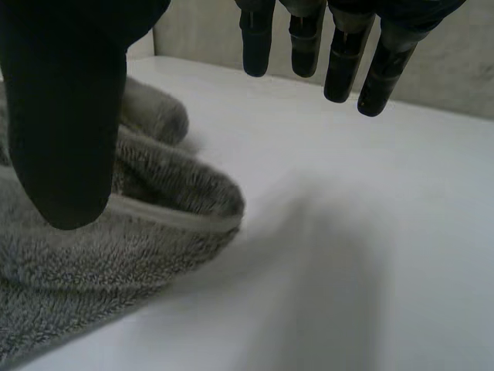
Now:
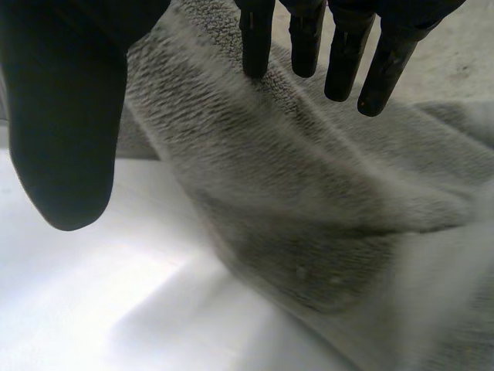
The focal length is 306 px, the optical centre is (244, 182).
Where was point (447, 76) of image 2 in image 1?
[467, 78]
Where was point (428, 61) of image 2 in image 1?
[448, 61]
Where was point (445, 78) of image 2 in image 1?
[466, 80]
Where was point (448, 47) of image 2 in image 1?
[471, 46]
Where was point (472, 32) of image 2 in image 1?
out of view
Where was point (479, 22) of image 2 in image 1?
out of view
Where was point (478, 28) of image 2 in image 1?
out of view
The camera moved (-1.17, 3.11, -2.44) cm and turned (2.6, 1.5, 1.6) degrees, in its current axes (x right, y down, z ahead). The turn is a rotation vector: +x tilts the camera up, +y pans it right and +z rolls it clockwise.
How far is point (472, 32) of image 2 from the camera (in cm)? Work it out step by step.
Same point in image 1: out of view, so can't triangulate
Estimated depth ~ 50.4 cm
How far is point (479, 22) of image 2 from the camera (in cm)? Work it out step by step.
Same point in image 1: out of view, so can't triangulate
Estimated depth ~ 49.5 cm
